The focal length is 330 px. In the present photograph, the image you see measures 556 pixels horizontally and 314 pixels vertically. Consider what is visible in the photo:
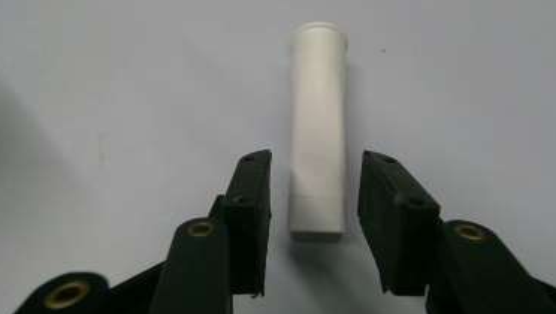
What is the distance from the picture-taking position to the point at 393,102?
150 mm

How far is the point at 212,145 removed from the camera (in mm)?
145

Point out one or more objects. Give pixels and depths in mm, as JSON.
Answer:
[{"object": "tube", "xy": [316, 130], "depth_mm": 99}]

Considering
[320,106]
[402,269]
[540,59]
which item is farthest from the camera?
[540,59]

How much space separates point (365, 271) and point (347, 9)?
0.139m

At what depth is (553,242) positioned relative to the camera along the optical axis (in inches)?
4.62

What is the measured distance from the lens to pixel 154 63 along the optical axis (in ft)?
0.558

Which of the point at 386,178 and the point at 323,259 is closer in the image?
the point at 386,178

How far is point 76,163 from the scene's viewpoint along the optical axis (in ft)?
0.478

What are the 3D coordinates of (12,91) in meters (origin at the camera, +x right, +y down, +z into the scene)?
(-0.137, -0.034, 0.168)

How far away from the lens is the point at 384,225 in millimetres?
76

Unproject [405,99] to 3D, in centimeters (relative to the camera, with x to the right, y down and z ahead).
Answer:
(6.0, -2.7, 15.0)

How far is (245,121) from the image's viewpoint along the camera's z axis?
0.490 ft

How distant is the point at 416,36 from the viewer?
0.167 meters

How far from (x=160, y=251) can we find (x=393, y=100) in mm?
120

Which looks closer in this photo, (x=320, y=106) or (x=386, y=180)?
(x=386, y=180)

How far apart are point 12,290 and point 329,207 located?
0.124m
